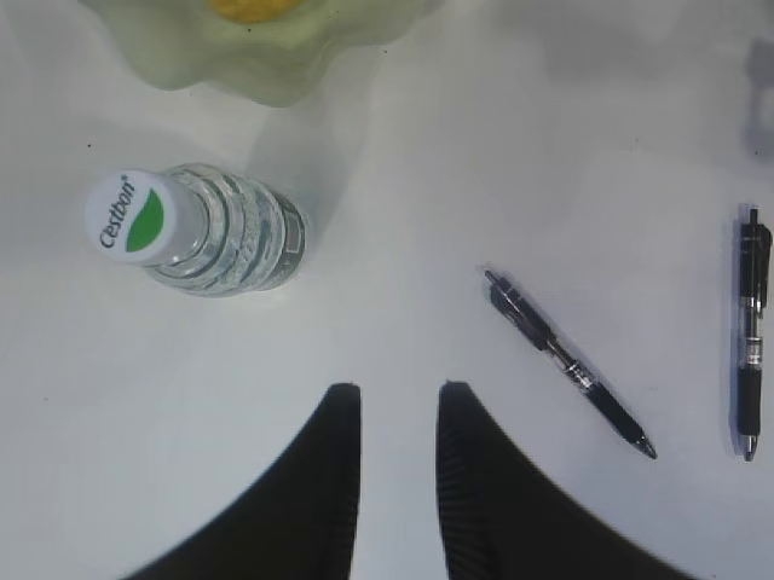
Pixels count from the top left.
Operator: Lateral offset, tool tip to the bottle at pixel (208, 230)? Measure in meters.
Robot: left 0.068 m
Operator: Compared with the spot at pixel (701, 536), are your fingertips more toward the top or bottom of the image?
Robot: top
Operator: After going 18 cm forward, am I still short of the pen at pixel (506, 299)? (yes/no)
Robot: yes
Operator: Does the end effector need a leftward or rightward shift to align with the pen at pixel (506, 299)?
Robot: right
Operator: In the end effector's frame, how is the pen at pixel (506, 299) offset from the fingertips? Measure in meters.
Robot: right 0.067 m, down 0.071 m, forward 0.226 m
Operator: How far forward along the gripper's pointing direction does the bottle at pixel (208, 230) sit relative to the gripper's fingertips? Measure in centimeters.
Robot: 10.5 cm
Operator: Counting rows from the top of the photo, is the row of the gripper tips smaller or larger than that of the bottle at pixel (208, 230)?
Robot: larger
